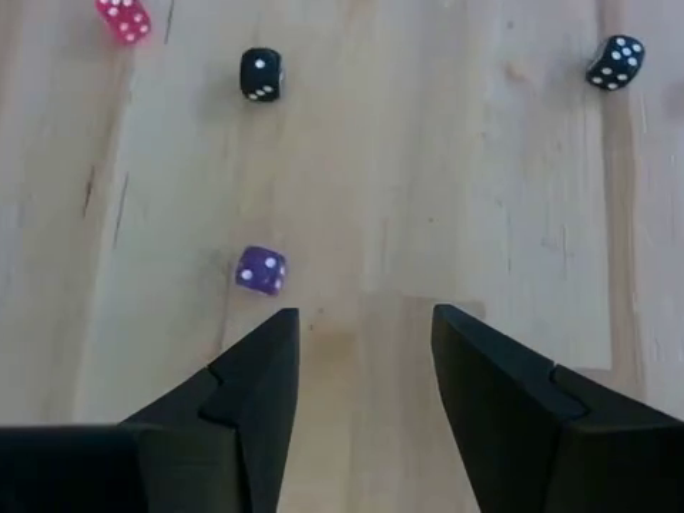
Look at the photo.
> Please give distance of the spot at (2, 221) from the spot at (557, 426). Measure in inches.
around 7.0 inches
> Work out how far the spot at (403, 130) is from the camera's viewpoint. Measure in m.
around 0.171 metres
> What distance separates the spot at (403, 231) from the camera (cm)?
around 16.3 centimetres
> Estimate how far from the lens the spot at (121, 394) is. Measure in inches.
around 5.8 inches
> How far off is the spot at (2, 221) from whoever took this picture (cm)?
around 15.7 centimetres
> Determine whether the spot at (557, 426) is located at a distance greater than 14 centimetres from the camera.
no
